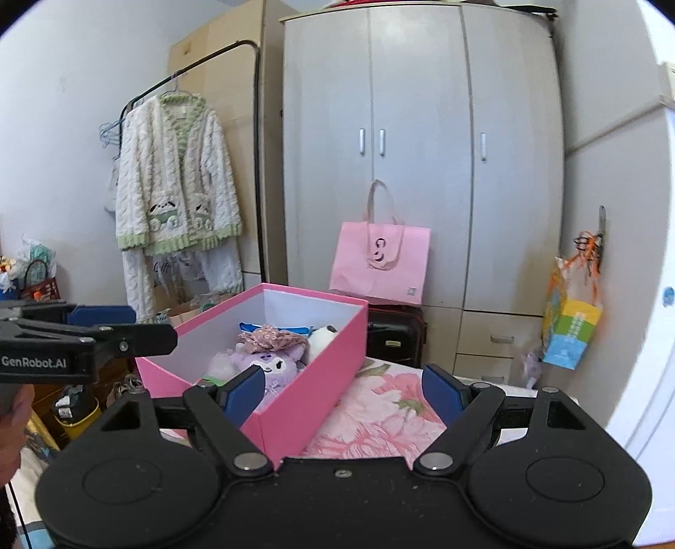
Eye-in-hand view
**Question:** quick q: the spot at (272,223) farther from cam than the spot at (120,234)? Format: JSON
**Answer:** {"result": true}

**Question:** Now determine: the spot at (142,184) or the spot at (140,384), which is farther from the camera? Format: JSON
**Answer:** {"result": "spot at (140,384)"}

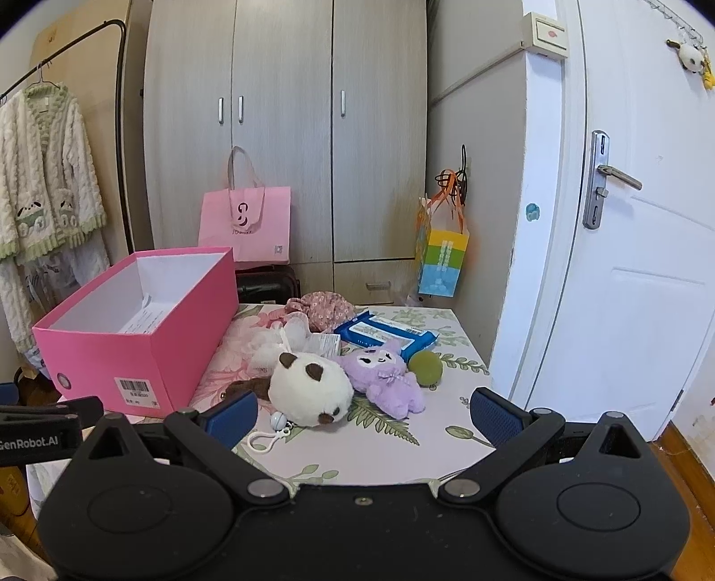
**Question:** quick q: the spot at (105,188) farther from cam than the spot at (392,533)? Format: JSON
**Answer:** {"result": true}

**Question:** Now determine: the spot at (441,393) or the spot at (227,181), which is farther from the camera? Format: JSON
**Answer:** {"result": "spot at (227,181)"}

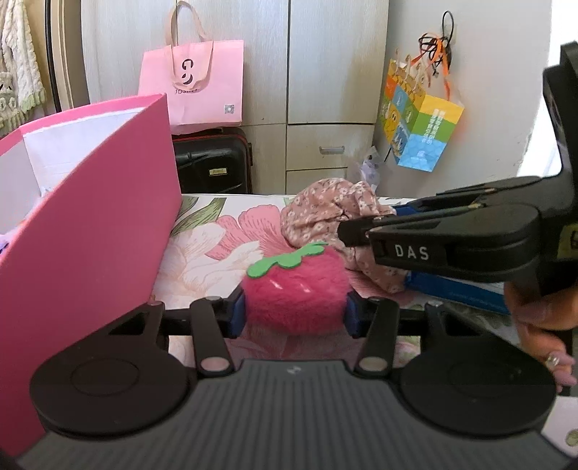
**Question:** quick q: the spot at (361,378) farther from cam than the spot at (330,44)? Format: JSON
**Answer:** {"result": false}

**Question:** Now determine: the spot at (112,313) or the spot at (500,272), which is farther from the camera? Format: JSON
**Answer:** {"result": "spot at (112,313)"}

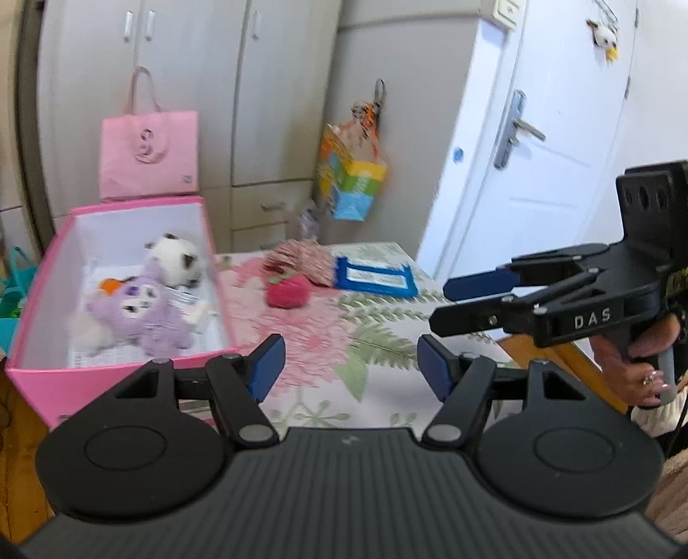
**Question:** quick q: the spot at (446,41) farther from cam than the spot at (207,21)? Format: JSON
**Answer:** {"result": false}

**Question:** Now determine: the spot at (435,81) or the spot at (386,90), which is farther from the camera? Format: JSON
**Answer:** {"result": "spot at (386,90)"}

